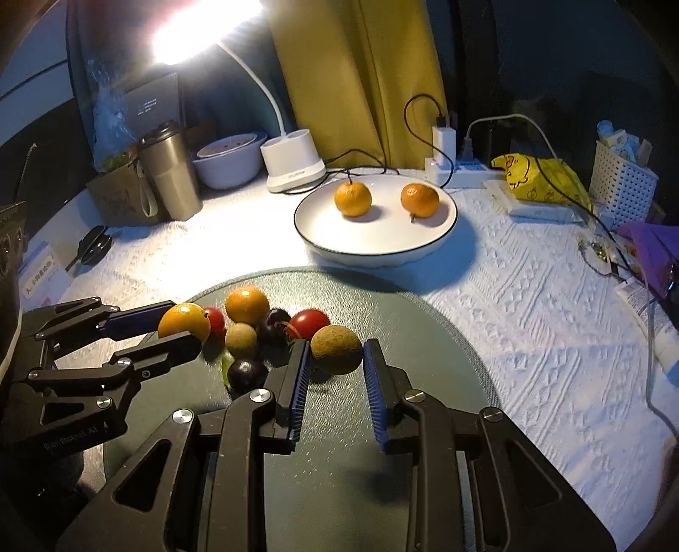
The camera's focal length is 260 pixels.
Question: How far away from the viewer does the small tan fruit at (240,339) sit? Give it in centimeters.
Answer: about 17cm

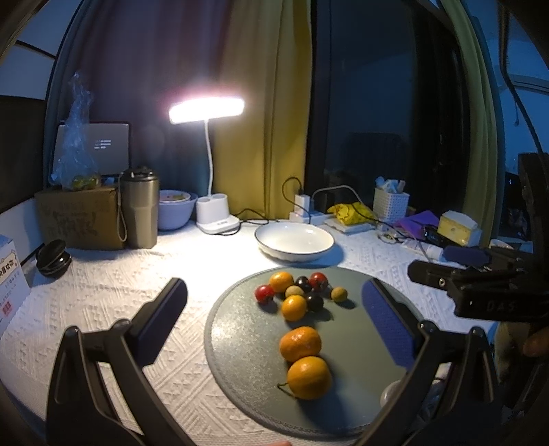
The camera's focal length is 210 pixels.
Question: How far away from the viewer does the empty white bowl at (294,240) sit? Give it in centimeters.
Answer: about 49cm

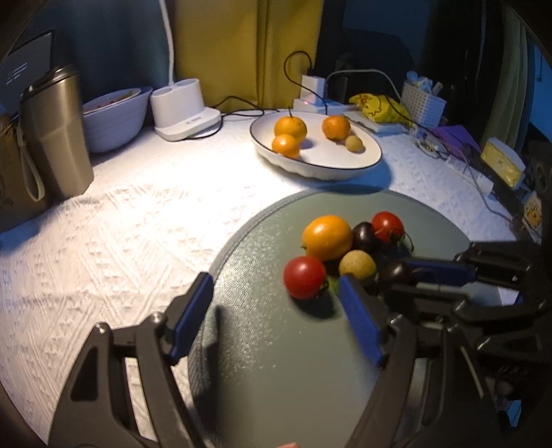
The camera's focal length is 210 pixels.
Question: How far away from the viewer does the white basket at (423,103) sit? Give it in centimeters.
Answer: about 35cm

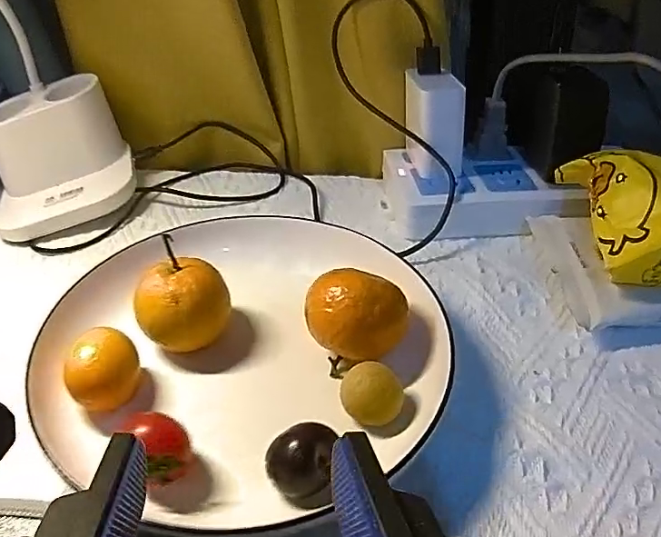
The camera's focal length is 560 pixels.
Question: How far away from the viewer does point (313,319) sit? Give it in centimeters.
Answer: about 23cm

